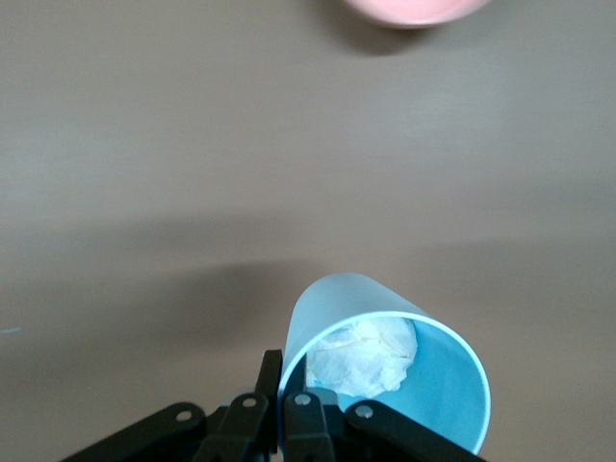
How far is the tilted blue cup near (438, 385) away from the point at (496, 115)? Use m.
about 0.259 m

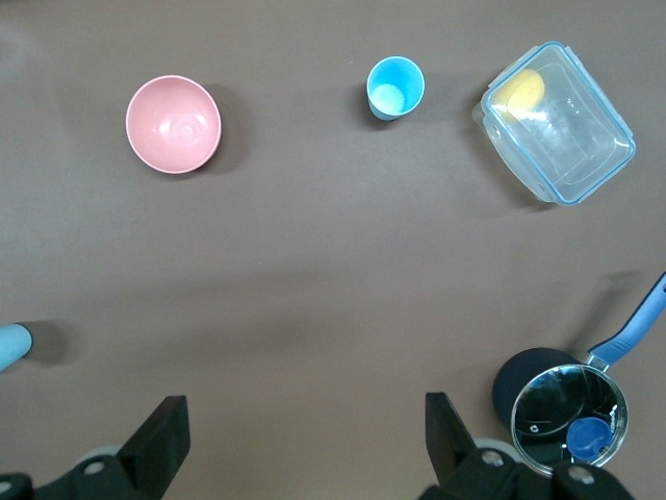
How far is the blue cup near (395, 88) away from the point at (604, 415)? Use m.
about 0.569 m

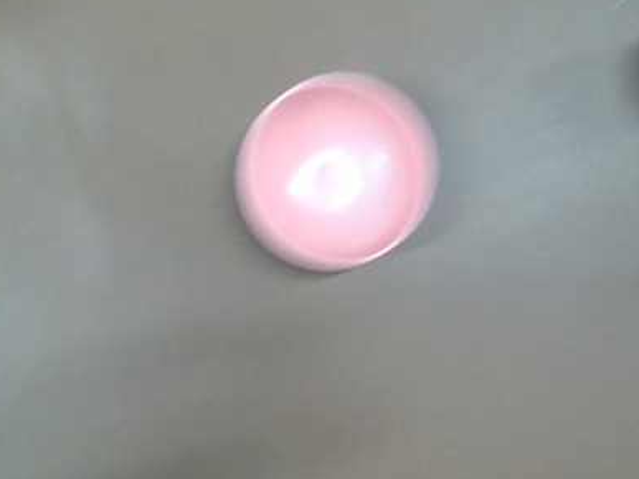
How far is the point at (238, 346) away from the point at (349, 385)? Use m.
about 0.096 m

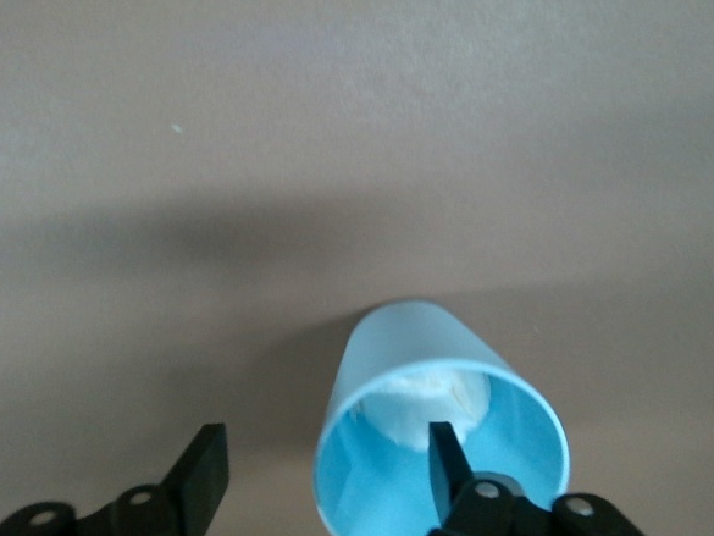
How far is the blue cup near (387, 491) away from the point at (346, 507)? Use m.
about 0.024 m

